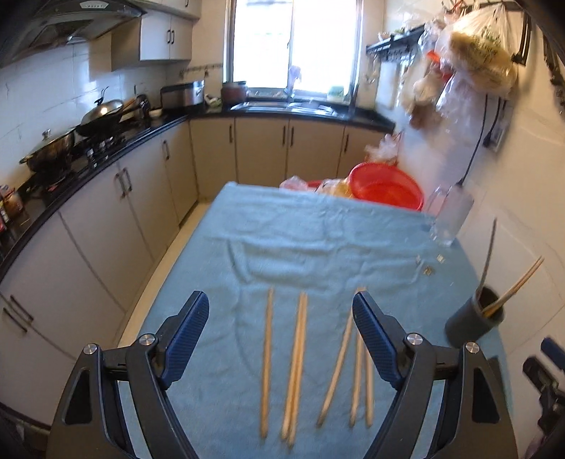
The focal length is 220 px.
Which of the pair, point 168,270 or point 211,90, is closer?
point 168,270

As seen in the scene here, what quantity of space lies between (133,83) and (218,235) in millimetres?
1763

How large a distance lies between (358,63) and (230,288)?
197.9 cm

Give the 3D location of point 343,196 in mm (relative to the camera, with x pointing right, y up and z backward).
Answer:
(246, 135, -861)

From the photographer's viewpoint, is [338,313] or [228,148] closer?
[338,313]

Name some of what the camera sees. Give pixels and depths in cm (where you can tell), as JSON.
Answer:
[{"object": "dark cup", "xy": [475, 317]}, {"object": "blue towel", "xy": [319, 229], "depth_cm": 49.1}, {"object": "red basin", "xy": [387, 188], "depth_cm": 95.4}]

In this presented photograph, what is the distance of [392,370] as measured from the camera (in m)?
0.062

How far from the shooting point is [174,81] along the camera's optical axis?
1.585m

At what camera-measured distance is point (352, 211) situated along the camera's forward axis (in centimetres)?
56.1

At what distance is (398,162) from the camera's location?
3.929 feet

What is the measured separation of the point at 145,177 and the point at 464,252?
1.428 m

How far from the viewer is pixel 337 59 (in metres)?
1.461

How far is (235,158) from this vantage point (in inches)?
60.58

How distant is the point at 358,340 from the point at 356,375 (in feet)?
0.189

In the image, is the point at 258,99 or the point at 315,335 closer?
the point at 315,335

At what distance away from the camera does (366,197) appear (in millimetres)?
943

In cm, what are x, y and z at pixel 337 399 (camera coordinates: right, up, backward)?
(7.3, -22.5, -22.0)

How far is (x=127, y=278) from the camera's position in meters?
0.935
